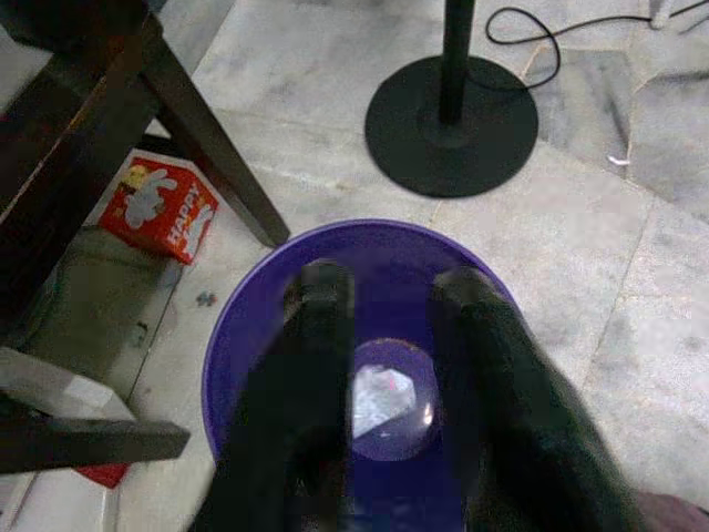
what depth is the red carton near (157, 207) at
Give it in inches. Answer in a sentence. The estimated depth of the red carton near (157, 207) from the camera is 27.0 in.
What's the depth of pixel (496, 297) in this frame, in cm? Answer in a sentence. The distance between the lens and pixel (496, 297) is 8.0 cm.
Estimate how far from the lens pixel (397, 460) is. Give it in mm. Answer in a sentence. From where the picture was taken, pixel (397, 460) is about 591 mm away.
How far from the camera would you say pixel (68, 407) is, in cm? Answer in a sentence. The camera is separated from pixel (68, 407) by 54.4 cm.
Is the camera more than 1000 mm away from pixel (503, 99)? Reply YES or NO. NO
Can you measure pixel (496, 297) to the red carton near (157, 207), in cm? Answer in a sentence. A string stretched from pixel (496, 297) to the red carton near (157, 207) would measure 69.1 cm.
